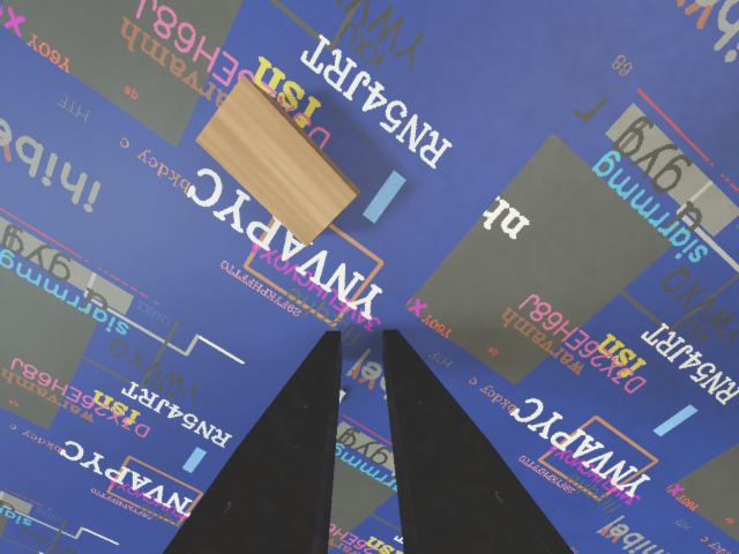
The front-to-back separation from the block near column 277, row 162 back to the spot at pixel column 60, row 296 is 3.8 cm.
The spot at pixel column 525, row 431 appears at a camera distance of 12.7 cm.
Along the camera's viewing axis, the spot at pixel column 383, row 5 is 8.1 cm out.
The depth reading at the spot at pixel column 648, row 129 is 8.8 cm.
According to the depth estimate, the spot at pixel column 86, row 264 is 11.0 cm from the camera.
